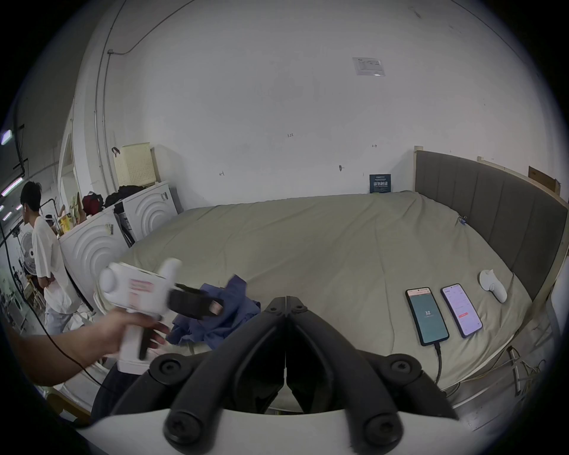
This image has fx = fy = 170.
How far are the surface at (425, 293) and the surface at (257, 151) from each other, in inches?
51.8 in
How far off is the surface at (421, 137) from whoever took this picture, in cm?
86.8 cm
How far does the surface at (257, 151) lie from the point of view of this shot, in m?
1.214 m
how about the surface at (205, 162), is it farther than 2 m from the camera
no
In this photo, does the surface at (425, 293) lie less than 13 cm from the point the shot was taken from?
no
